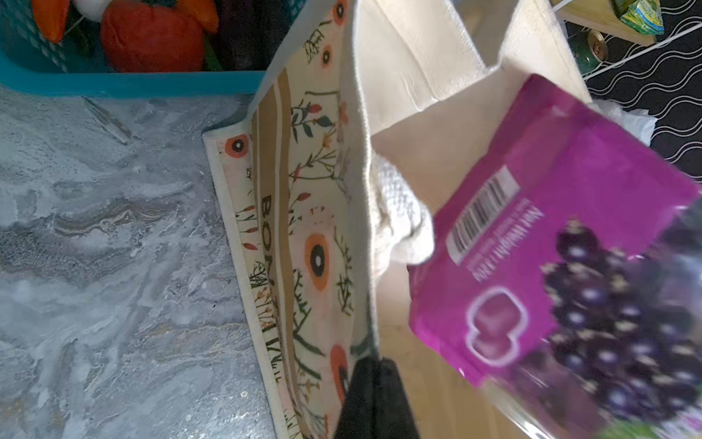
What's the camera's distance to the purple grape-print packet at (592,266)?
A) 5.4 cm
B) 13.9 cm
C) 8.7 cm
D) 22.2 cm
B) 13.9 cm
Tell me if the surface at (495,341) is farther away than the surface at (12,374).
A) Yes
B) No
B) No
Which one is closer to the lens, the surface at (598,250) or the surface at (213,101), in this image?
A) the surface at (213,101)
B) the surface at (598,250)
B) the surface at (598,250)
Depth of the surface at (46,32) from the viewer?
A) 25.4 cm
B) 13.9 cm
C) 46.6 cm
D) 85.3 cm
A) 25.4 cm
